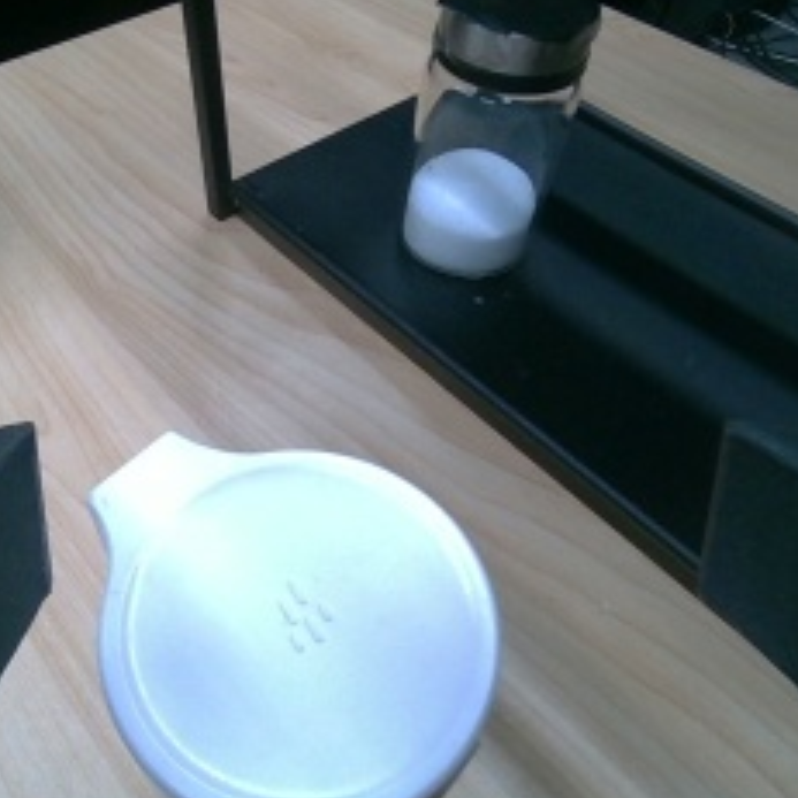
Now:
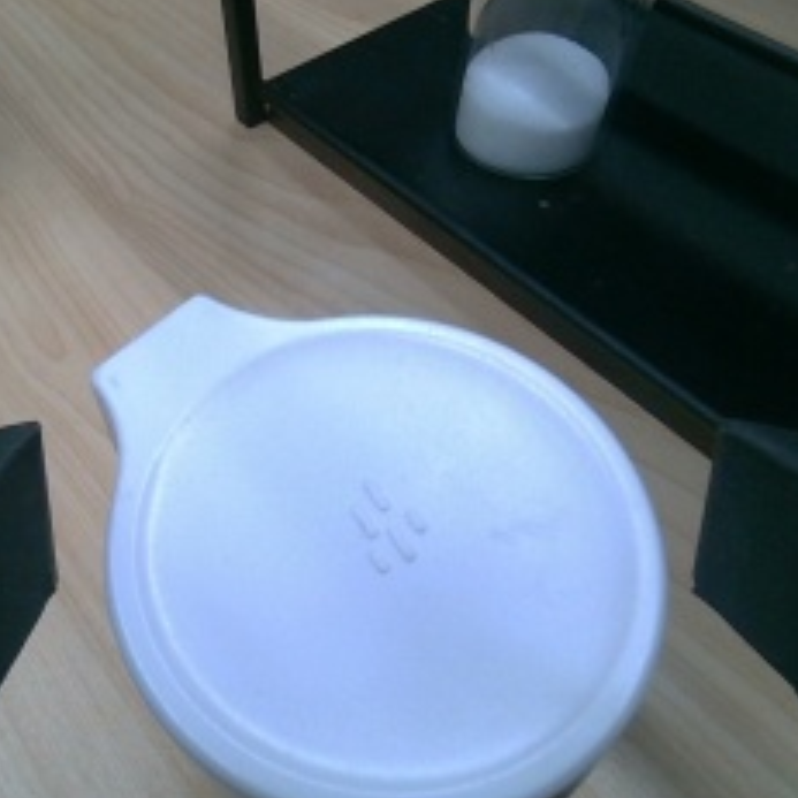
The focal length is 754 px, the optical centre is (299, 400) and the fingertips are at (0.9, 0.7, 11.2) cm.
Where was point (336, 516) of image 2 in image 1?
[267, 608]
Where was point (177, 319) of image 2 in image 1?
[153, 451]
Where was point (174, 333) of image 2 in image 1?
[151, 462]
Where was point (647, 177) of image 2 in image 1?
[569, 276]
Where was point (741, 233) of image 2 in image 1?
[648, 328]
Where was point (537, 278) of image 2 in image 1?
[470, 368]
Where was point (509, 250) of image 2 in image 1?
[446, 344]
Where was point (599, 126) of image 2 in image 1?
[527, 231]
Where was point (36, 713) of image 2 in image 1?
[19, 760]
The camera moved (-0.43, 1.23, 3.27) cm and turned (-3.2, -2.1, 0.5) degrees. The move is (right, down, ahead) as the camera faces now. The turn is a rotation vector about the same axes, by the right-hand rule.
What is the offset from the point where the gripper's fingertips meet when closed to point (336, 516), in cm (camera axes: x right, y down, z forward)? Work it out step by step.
Match in image 1: (267, 608)
Lens distortion: small
Without the rotation = (267, 608) rotated by (3.2, 2.1, -0.5) degrees = (297, 563)
Shift in y = 563 - 516 = 47 px
Pixels from centre = 563 - 400 = 163 px
Depth = (focal length * move down - pixels from centre * move ahead) / shift = (754 * 1.23 - 163 * 3.27) / 47 = (927.42 - 533.01) / 47 = 394.41 / 47 = 8.4 cm
Right of the camera = (x - centre x) * depth / focal length = (336 - 299) * 8.4 / 754 = 0.4 cm
Down from the camera = (y - centre y) * depth / focal length = (516 - 400) * 8.4 / 754 = 1.3 cm
From the fingertips = (right, down, depth) - fingertips = (0.4, 1.3, 8.4) - (0.9, 0.7, 11.2) = (-0.5, 0.6, -2.8) cm
If I closed now, would that point be between the fingertips? maybe
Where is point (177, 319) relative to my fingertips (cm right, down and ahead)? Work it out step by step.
Match in image 1: (153, 451)
Lens distortion: small
Without the rotation = (153, 451) rotated by (3.2, 2.1, -0.5) degrees = (182, 410)
Shift in y = 410 - 319 = 91 px
Pixels from centre = 410 - 400 = 10 px
Depth = (focal length * move down - pixels from centre * move ahead) / shift = (754 * 1.23 - 10 * 3.27) / 91 = (927.42 - 32.7) / 91 = 894.72 / 91 = 9.8 cm
Right of the camera = (x - centre x) * depth / focal length = (177 - 299) * 9.8 / 754 = -1.6 cm
Down from the camera = (y - centre y) * depth / focal length = (319 - 400) * 9.8 / 754 = -1.1 cm
From the fingertips = (right, down, depth) - fingertips = (-1.6, -1.1, 9.8) - (0.9, 0.7, 11.2) = (-2.5, -1.8, -1.4) cm
If I closed now, would that point be between the fingertips? no
